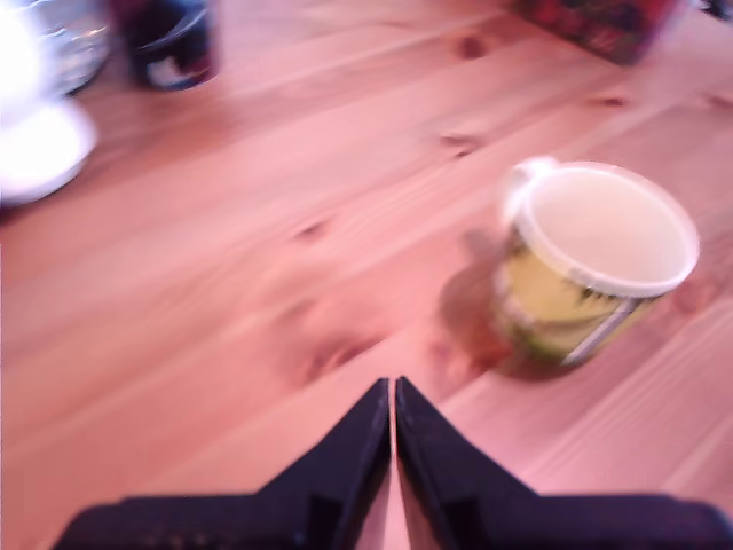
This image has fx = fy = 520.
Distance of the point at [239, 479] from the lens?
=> 234 mm
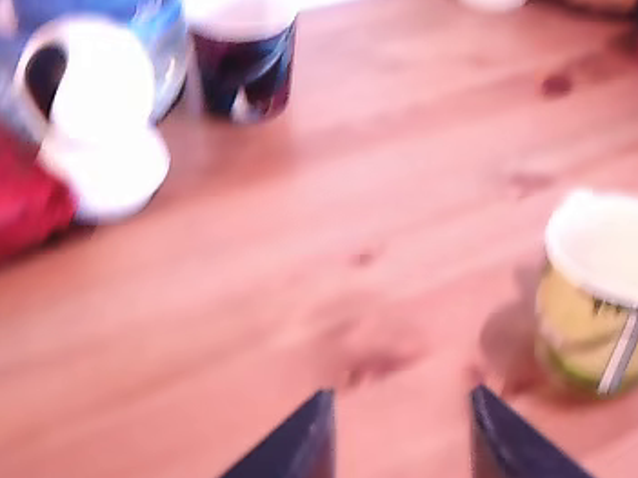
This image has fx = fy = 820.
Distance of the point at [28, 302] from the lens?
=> 496 mm
